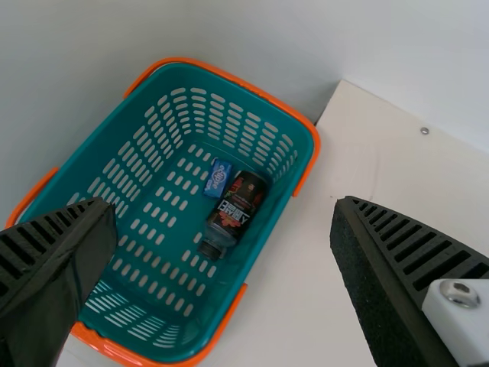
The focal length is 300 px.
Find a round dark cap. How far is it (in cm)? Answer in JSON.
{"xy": [206, 248], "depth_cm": 48.8}
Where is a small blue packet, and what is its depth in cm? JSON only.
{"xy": [219, 172], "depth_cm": 56.5}
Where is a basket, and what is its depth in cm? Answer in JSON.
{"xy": [162, 303], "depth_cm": 49.6}
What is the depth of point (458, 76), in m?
0.430
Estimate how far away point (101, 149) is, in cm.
39.4
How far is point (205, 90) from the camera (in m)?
0.490
